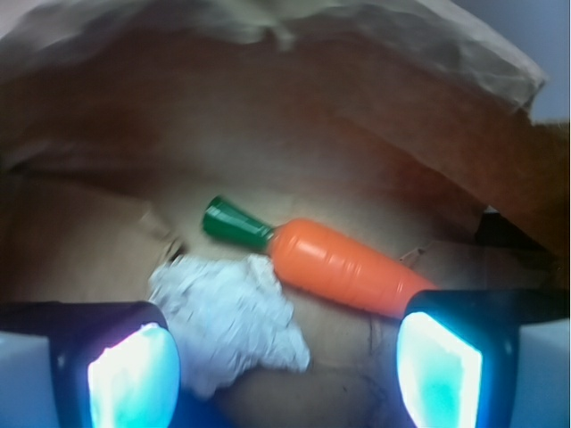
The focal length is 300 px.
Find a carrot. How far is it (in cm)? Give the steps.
Position in the image: (316, 259)
Edges: (303, 288), (330, 228)
Apparent size = √((330 - 303)² + (288 - 228)²) = 66 px
Real size ≈ 2.7 cm
Depth = focal length · real size / apparent size = 300 · 2.7 / 66 = 12.3 cm
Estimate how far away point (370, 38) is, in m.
0.064
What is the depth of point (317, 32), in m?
0.069
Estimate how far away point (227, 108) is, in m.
0.120
